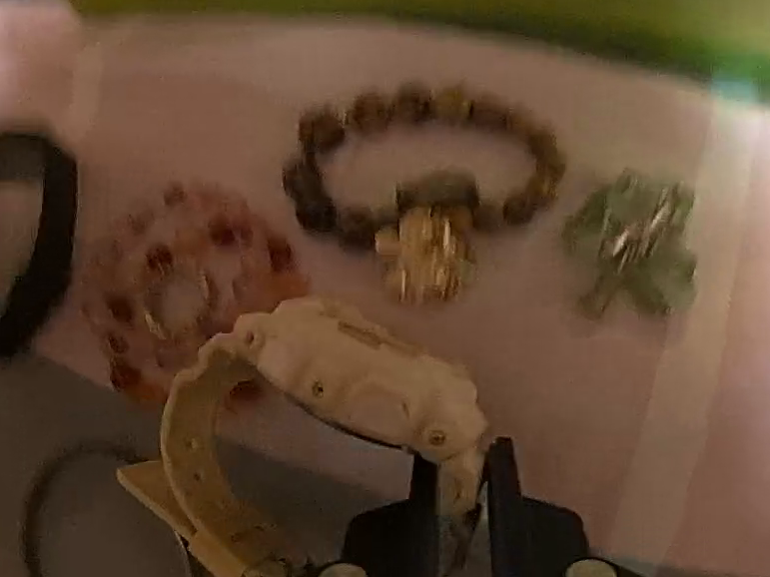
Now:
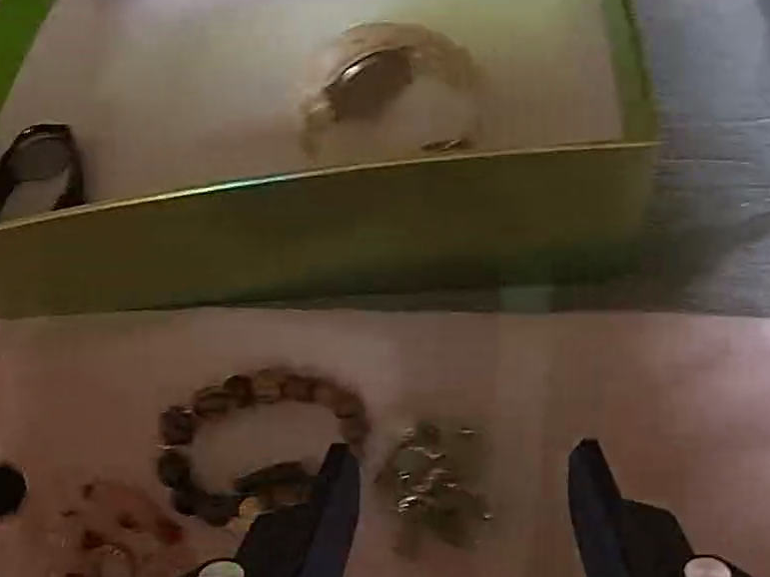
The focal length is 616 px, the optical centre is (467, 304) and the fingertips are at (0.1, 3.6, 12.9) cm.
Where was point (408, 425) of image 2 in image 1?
[612, 176]
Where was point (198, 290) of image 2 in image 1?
out of view
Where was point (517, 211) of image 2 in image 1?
out of view
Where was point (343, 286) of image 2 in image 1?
[541, 29]
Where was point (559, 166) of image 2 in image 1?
out of view
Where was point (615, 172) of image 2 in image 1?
out of view
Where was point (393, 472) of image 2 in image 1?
[594, 218]
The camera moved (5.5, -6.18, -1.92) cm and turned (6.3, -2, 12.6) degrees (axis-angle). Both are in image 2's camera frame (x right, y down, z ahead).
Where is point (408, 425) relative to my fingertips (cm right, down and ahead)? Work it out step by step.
Same point in image 1: (612, 176)
Lens distortion: small
Corrected for the turn = (612, 176) rotated by (-6.3, 2, -12.6) degrees = (608, 214)
Parallax in y = 214 - 425 = -211 px
Pixels from centre = 214 - 304 = -90 px
Depth = (focal length · move down - pixels from centre · move ahead) / parallax = (616 · (-6.18) - (-90) · (-1.92)) / (-211) = (-3806.88 - 172.8) / (-211) = -3979.68 / (-211) = 18.9 cm
Right of the camera = (x - centre x) · depth / focal length = (408 - 467) · 18.9 / 616 = -1.8 cm
Down from the camera = (y - centre y) · depth / focal length = (425 - 304) · 18.9 / 616 = 3.7 cm
From the fingertips = (right, down, depth) - fingertips = (-1.8, 3.7, 18.9) - (0.1, 3.6, 12.9) = (-1.9, 0.1, 6.0) cm
Between the fingers? no
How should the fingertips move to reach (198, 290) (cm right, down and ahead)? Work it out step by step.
Same point in image 1: out of view, so can't triangulate
Depth by eye ≈ 19.4 cm
Right of the camera ≈ -9.1 cm
Down from the camera ≈ -0.5 cm
From the fingertips = (right, down, depth) - fingertips = (-9.1, -0.5, 19.4) - (0.1, 3.6, 12.9) = (-9.2, -4.1, 6.5) cm
Between the fingers? no
